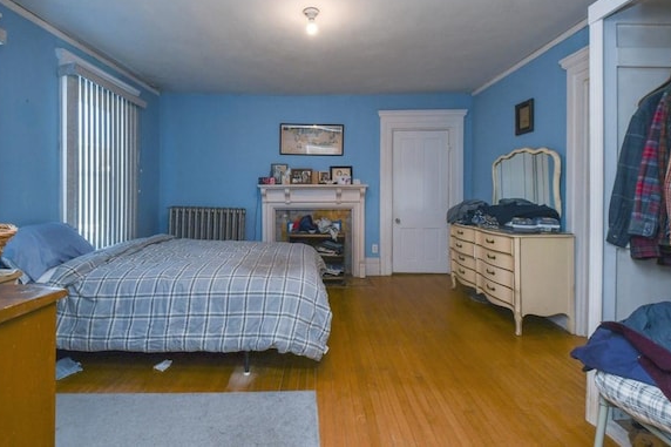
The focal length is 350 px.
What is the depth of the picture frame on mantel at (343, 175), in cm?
463.5
